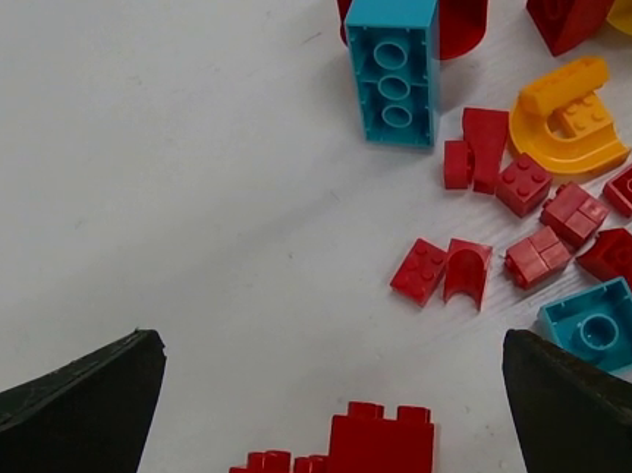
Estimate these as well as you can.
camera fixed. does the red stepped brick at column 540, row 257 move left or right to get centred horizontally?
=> Left.
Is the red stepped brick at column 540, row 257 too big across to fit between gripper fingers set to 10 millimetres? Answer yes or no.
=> Yes.
